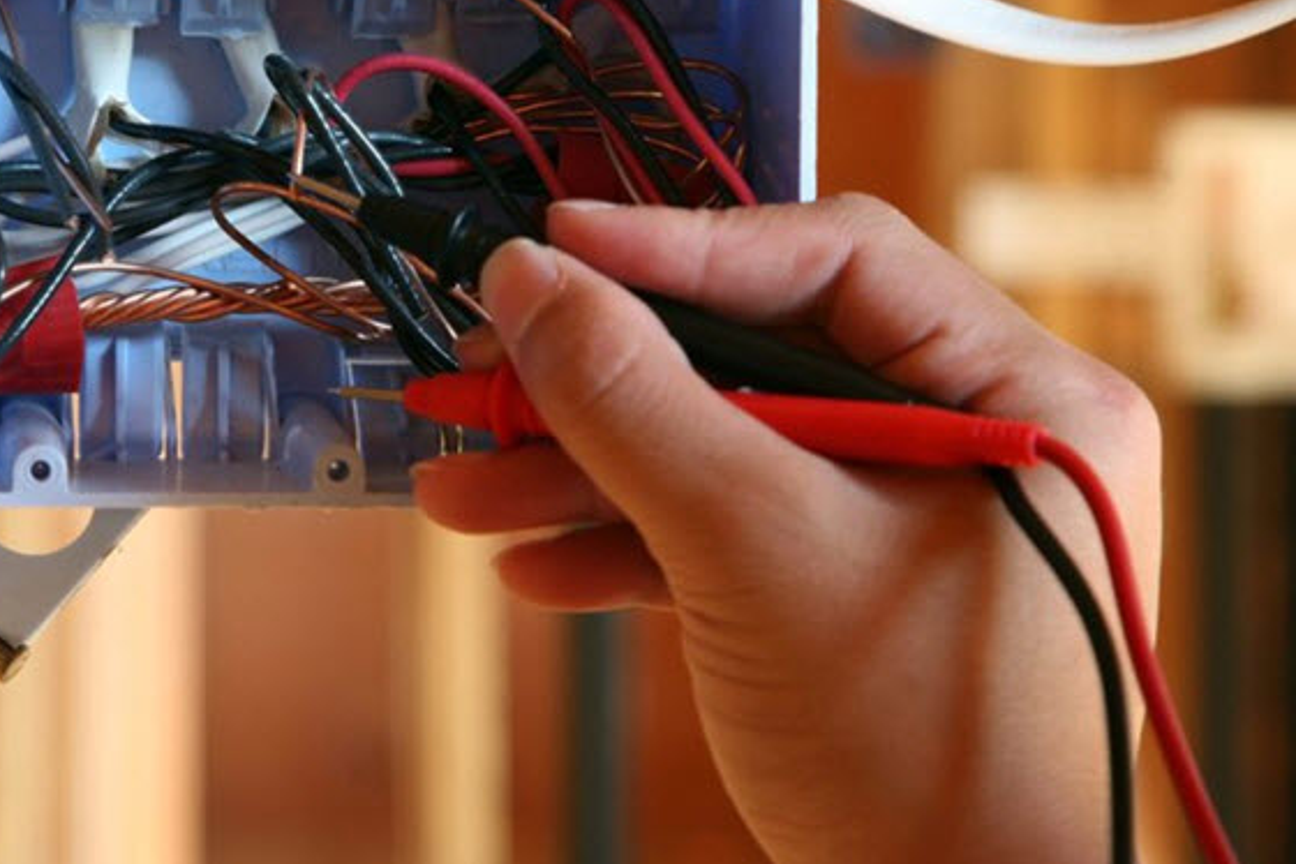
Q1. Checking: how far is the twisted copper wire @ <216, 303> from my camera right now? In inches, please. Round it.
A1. Looks like 18 in.

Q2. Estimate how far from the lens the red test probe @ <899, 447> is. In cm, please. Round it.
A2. 38 cm or so.

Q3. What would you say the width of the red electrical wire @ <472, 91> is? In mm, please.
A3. 3 mm, roughly.

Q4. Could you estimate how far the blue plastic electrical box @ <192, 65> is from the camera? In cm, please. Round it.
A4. It's 46 cm away.

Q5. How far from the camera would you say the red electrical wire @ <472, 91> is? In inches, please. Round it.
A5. 17 in.

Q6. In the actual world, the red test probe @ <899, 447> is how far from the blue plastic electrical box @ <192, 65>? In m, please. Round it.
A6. roughly 0.14 m

